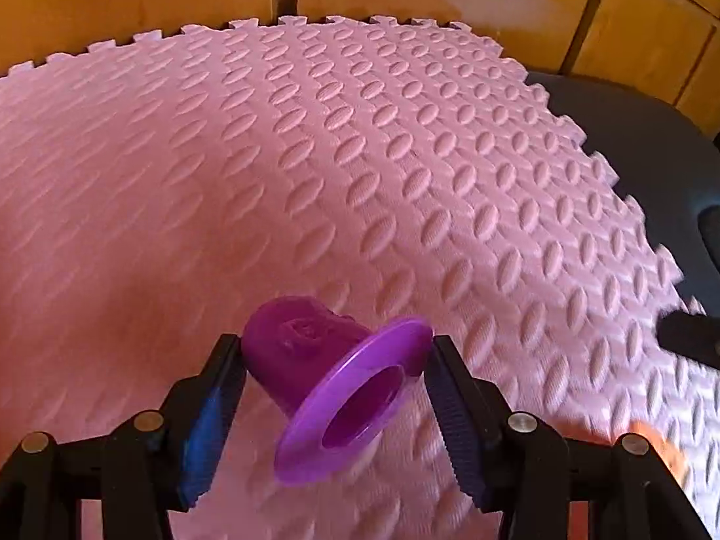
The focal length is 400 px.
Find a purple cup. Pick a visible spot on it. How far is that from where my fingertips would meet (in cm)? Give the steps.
Where the fingertips would meet: at (333, 342), depth ≈ 13.1 cm
Purple cup: at (338, 378), depth ≈ 8.1 cm
Ahead = object depth - fingertip depth = 8.1 - 13.1 = -5.0 cm
Right of the fingertips ≈ 0.1 cm
Down from the fingertips ≈ -0.5 cm
Straight-line distance = √(ahead² + right² + down²) = √((-5.0)² + 0.1² + (-0.5)²) = 5.0 cm
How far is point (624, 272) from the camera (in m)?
0.199
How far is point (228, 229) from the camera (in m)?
0.190
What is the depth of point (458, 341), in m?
0.166
